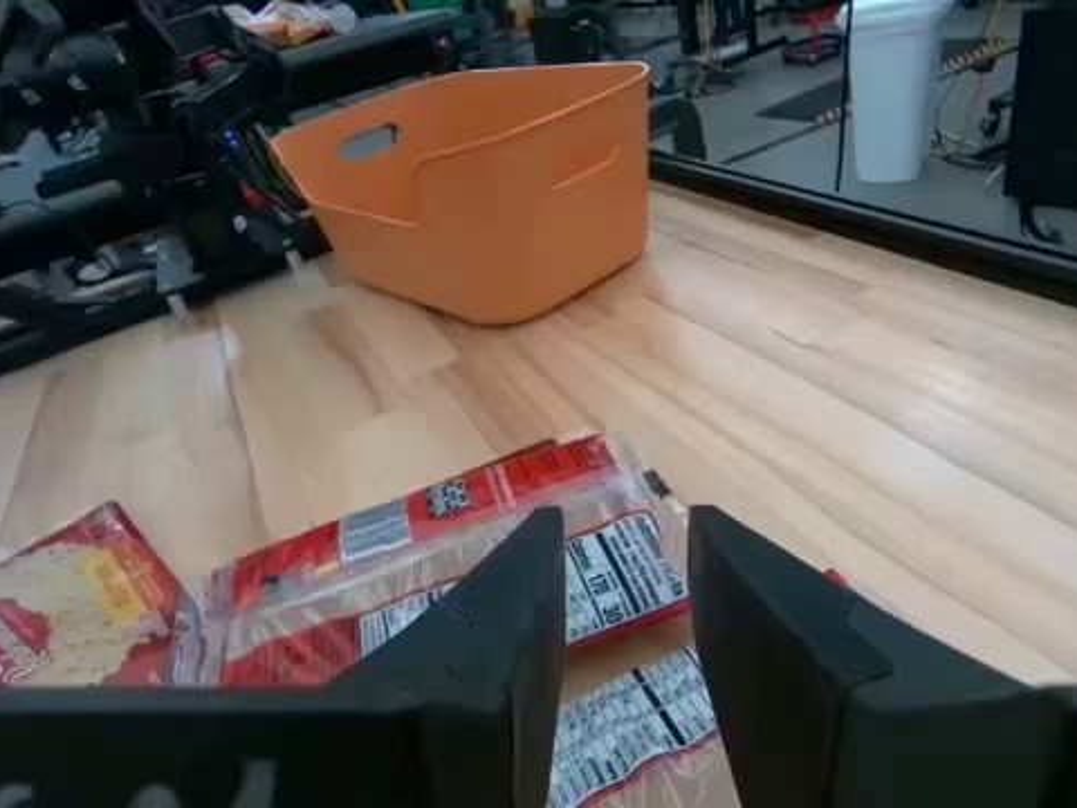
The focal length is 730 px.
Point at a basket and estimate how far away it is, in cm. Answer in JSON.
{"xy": [472, 178], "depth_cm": 41.6}
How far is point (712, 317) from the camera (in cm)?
42.5
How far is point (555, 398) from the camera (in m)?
0.39
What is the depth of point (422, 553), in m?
0.27
